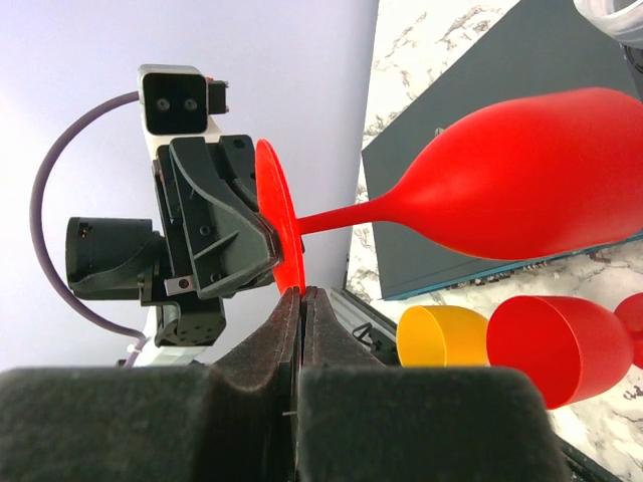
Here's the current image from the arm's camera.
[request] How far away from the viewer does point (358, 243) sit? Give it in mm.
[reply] 859 millimetres
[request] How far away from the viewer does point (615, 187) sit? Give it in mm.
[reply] 164 millimetres
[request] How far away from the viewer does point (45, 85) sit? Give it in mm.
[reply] 640 millimetres
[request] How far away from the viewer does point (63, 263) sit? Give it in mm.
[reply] 707 millimetres
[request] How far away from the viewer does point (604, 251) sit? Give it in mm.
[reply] 400 millimetres
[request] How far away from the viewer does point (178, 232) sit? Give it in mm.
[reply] 252 millimetres
